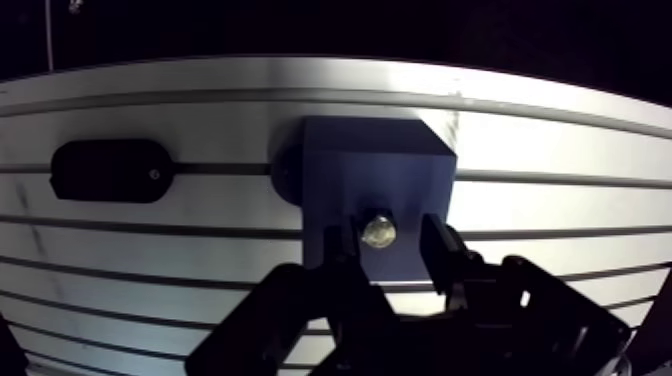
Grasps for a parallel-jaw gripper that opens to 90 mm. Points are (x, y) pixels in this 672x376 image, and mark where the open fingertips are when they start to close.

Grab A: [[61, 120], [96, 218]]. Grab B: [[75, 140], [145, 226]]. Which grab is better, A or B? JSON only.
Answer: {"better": "A", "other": "slips"}

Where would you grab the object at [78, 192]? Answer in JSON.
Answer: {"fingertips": [[101, 206], [105, 127]]}

